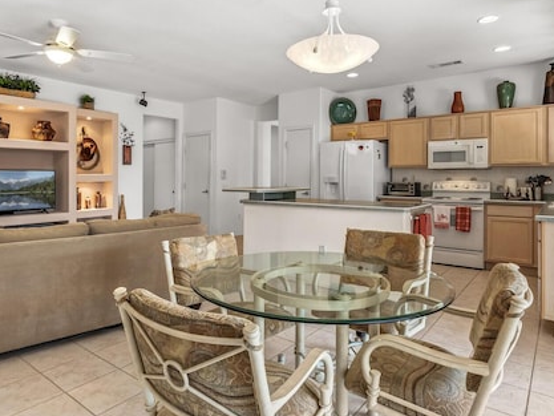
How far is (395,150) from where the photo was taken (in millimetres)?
5876

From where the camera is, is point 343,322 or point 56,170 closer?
point 343,322

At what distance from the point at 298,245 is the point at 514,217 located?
2750 mm

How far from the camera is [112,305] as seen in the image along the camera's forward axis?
283cm

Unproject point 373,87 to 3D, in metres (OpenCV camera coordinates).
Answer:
(1.56, -1.98, 6.28)

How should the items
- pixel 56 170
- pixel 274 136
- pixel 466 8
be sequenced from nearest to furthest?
pixel 466 8 < pixel 56 170 < pixel 274 136

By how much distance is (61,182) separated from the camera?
5.39 m

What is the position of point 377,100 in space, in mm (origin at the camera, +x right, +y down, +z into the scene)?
(1588, -1722, 6142)

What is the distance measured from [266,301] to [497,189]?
4909 millimetres

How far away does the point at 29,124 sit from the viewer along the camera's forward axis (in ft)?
17.3

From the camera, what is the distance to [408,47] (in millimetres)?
4322

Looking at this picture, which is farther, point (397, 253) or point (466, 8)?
point (466, 8)

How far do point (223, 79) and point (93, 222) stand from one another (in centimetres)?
346

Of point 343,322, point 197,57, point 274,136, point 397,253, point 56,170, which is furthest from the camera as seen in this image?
point 274,136

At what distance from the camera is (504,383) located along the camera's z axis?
7.79 feet

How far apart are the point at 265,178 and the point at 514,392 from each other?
20.5 feet

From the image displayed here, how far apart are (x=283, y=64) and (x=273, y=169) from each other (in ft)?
12.4

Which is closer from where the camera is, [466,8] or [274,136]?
[466,8]

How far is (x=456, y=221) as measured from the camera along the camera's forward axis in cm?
519

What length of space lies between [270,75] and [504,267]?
460cm

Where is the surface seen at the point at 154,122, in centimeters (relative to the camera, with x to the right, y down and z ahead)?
(-258, -180, 787)

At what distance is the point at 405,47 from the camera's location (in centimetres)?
432

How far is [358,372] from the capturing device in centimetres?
151
